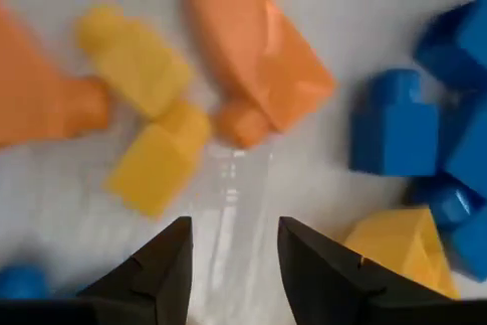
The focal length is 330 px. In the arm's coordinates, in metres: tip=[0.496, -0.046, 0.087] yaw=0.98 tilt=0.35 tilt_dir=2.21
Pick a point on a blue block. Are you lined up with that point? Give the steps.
Blue block: at (481, 241)
Where the gripper would land: (204, 206)
Gap right in the picture ≈ 0.159 m
Gap up in the picture ≈ -0.020 m
Picture right, in the arm's axes = (cos(yaw), sin(yaw)) = (cos(0.98), sin(0.98)) = (0.557, 0.830)
Picture up, in the arm's axes = (-sin(yaw), cos(yaw)) = (-0.830, 0.557)
Move = gap right × picture right + gap up × picture up = 0.159 × (0.557, 0.830) + (-0.020) × (-0.830, 0.557) = (0.105, 0.121) m
New position = tip + move = (0.496, -0.046) + (0.105, 0.121) = (0.601, 0.075) m
Distance to move = √(0.105² + 0.121²) = 0.160 m
Lined up (within 0.02 m)? 0.160 ≥ 0.02, so no
